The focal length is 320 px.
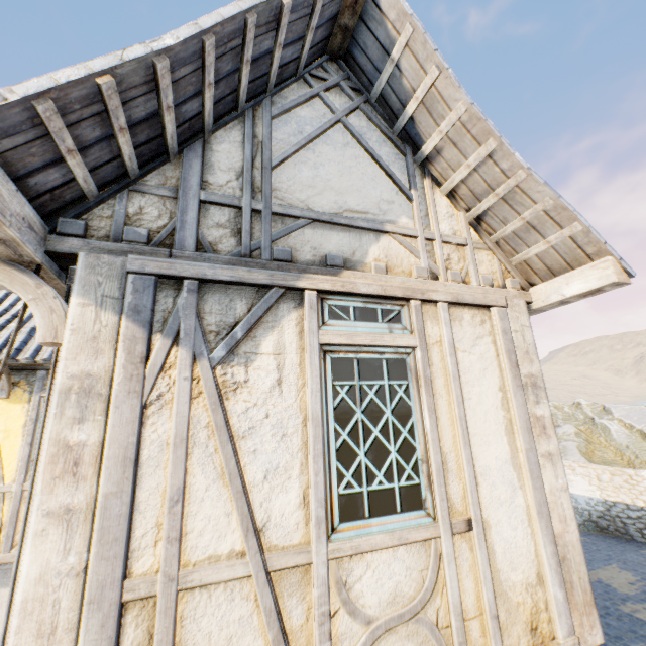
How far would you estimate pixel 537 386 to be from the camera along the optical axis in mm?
3207

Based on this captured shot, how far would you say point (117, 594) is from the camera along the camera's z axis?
1.71 metres

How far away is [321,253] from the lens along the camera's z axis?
291cm

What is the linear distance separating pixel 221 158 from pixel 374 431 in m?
2.64

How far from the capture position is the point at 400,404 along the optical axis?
8.64 feet

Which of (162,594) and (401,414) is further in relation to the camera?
(401,414)

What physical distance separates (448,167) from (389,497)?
3.29 metres

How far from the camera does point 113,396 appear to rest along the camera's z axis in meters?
1.95

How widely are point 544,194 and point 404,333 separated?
1933mm

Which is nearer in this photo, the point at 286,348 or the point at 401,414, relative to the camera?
the point at 286,348

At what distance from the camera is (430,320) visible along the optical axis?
2980 millimetres

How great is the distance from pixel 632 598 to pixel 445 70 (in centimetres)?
1565

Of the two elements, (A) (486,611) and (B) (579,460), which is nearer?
(A) (486,611)

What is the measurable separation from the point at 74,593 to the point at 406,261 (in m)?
3.31

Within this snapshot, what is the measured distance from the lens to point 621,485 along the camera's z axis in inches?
591

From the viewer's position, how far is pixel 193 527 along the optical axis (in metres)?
1.94

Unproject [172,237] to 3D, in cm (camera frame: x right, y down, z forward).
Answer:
(-116, -66, 249)

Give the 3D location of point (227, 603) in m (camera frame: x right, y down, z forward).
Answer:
(-0.56, 1.64, 1.89)

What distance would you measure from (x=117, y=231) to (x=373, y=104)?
3.04 m

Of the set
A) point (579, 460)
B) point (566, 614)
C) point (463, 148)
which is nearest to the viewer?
point (566, 614)

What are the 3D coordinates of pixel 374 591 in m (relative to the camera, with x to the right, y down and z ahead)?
(0.35, 1.81, 2.18)

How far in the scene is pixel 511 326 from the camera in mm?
3312

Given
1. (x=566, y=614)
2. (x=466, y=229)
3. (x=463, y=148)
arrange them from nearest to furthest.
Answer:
(x=566, y=614) → (x=463, y=148) → (x=466, y=229)
